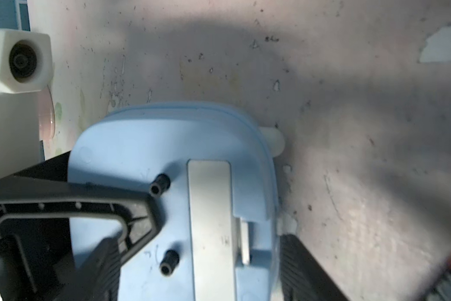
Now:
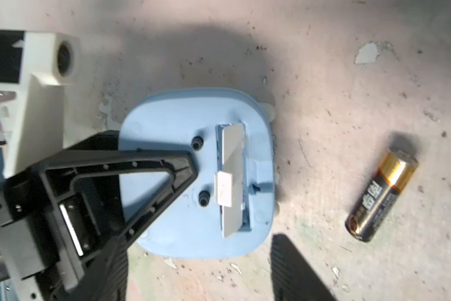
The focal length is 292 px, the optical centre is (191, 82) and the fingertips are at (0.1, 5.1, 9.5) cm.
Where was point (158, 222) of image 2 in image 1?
[120, 281]
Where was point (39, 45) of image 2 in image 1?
out of view
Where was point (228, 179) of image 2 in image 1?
[206, 238]
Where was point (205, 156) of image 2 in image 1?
[170, 204]
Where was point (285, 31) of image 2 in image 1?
[305, 12]
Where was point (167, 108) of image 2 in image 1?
[125, 131]
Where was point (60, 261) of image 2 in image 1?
out of view
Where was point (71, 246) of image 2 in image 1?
out of view
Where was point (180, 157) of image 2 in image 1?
[136, 202]
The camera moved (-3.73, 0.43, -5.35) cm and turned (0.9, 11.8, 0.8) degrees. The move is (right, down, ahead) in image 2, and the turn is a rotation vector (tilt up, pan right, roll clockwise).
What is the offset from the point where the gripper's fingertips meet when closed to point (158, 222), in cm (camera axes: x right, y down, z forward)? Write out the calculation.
In image 1: (120, 281)
Lens distortion: small
Corrected for the turn = (120, 281) rotated by (-0.9, -11.8, -0.8) degrees = (54, 305)
Parallax in x = 54 - 158 = -104 px
Pixels from centre = 54 - 191 = -137 px
Depth = (focal length * move right - pixels from centre * move ahead) / parallax = (292 * (-3.73) - (-137) * (-5.35)) / (-104) = (-1089.16 - 732.95) / (-104) = -1822.11 / (-104) = 17.5 cm
Right of the camera: about -2.0 cm
Down from the camera: about 7.8 cm
Offset = (right, down, depth) - fingertips = (-2.0, 7.8, 17.5) - (0.1, 5.1, 9.5) = (-2.1, 2.7, 8.0) cm
Would the fingertips close on that exact spot? no
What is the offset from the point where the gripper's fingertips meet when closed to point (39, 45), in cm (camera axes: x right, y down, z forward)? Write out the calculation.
In image 1: out of view, so can't triangulate
Depth: about 18.1 cm
Right of the camera: about -9.5 cm
Down from the camera: about -2.1 cm
Offset = (right, down, depth) - fingertips = (-9.5, -2.1, 18.1) - (0.1, 5.1, 9.5) = (-9.6, -7.2, 8.6) cm
Would the fingertips close on that exact spot? no
